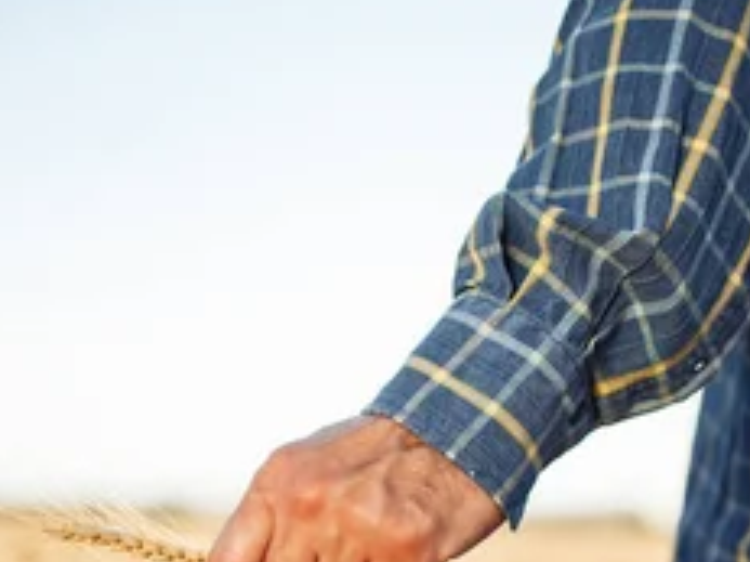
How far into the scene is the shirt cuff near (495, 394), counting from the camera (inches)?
About 41.3 inches.
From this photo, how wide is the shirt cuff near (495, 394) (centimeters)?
About 9.4 centimeters.
